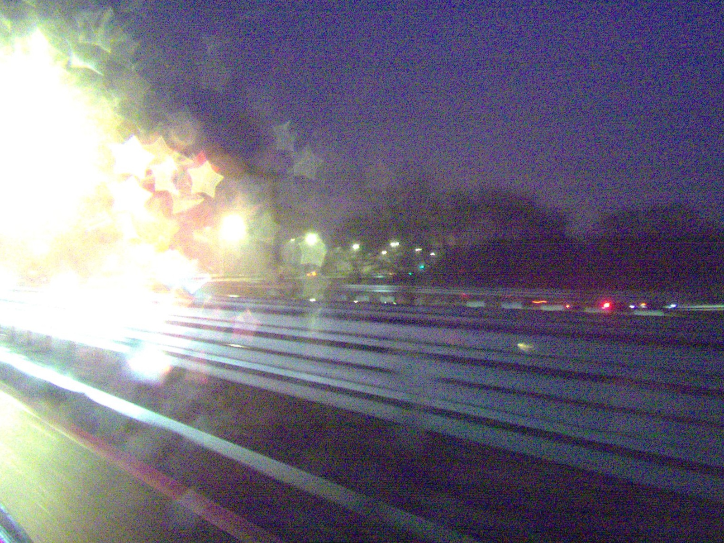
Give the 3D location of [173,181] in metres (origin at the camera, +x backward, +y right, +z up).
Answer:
(-19.95, -8.51, 3.96)

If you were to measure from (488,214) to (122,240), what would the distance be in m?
30.8

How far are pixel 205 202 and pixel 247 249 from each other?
375 cm

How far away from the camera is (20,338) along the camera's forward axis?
28.5 ft

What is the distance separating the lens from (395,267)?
104ft

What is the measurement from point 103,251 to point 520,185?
71.7m

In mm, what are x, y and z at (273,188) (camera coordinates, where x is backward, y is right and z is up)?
(-25722, -5083, 4655)

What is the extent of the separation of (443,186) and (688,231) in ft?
119

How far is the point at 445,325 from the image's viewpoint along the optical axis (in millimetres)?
11163

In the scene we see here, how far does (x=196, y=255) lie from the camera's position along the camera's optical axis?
52201mm

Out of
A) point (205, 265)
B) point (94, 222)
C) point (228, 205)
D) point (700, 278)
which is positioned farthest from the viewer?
point (94, 222)

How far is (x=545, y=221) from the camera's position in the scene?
29.4m

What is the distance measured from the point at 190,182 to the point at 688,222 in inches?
2069

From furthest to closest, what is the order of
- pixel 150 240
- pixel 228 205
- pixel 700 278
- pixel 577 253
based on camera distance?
pixel 150 240, pixel 577 253, pixel 228 205, pixel 700 278

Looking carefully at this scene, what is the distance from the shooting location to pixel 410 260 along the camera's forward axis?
108 feet

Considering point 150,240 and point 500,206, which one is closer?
point 500,206

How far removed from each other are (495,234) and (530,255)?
173 inches

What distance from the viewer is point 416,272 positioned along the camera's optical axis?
102ft

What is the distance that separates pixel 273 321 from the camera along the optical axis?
83.4 ft

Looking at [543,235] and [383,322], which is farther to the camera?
[543,235]

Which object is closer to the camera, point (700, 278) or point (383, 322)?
point (383, 322)

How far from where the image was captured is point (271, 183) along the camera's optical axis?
25.8 m

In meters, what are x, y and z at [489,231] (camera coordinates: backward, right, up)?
(-30.12, 8.35, 2.56)
